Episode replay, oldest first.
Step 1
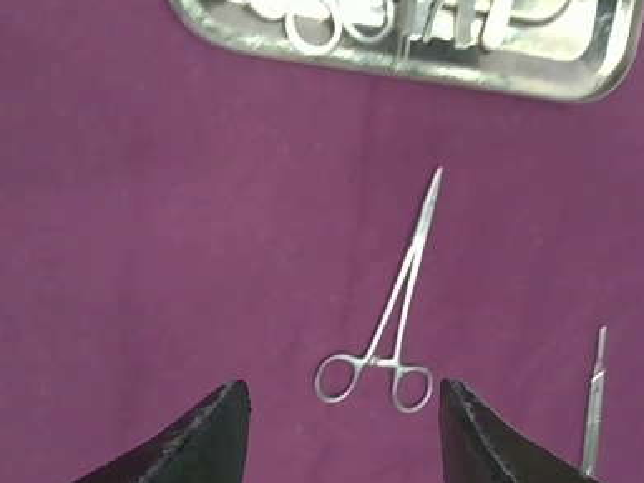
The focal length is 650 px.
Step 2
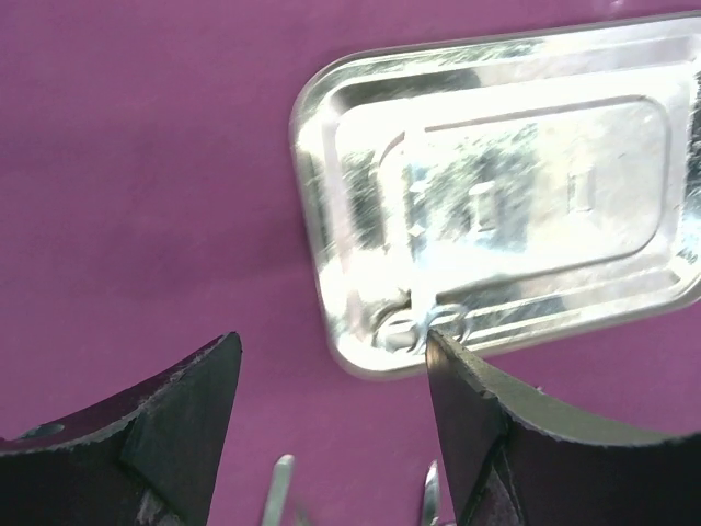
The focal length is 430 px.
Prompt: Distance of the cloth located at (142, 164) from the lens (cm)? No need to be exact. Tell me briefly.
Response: Roughly 19 cm from the viewpoint.

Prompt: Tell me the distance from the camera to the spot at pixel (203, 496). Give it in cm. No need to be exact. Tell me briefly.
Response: Estimated at 11 cm.

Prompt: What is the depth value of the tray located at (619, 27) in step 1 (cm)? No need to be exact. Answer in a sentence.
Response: It's 35 cm away.

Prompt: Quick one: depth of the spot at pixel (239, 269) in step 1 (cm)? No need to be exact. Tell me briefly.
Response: Depth: 33 cm.

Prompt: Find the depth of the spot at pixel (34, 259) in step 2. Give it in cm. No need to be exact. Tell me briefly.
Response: 20 cm.

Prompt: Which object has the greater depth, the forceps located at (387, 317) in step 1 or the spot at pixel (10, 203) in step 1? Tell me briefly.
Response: the forceps located at (387, 317) in step 1

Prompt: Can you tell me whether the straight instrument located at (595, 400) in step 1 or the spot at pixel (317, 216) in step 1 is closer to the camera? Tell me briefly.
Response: The spot at pixel (317, 216) in step 1, it seems.

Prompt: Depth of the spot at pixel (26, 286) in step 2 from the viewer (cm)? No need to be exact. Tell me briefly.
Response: Roughly 20 cm.

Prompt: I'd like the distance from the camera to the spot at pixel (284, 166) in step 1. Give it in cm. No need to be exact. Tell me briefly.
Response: 33 cm.

